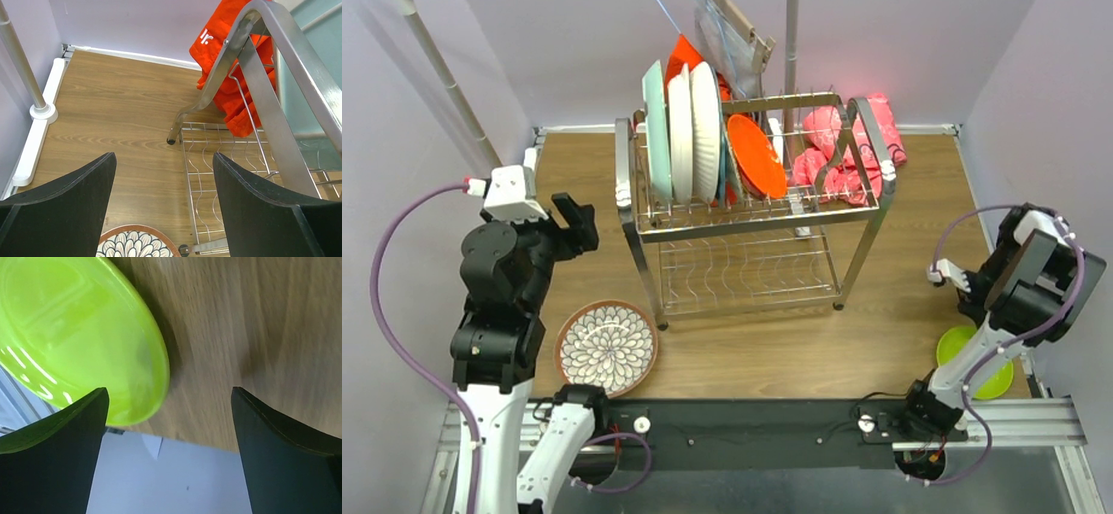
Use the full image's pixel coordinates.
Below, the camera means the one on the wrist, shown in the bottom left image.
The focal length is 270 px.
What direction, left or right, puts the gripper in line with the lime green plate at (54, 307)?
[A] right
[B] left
[B]
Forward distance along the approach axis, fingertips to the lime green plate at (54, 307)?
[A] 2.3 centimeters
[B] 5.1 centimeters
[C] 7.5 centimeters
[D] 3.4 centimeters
[B]
